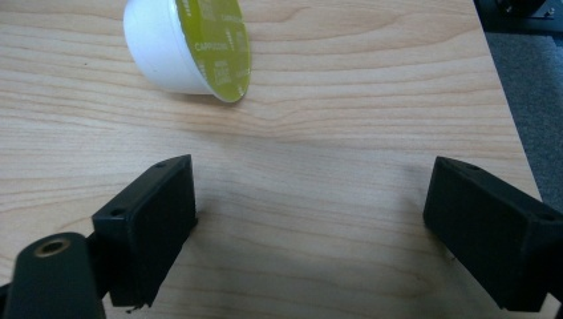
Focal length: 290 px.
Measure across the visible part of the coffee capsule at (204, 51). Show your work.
True span ≈ 4.9 cm
Edge pixels: (129, 51), (250, 51)
Span in the image = 250 − 129 = 121 px
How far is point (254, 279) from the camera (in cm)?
9.1
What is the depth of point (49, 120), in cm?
12.1
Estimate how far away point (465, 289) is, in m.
0.09
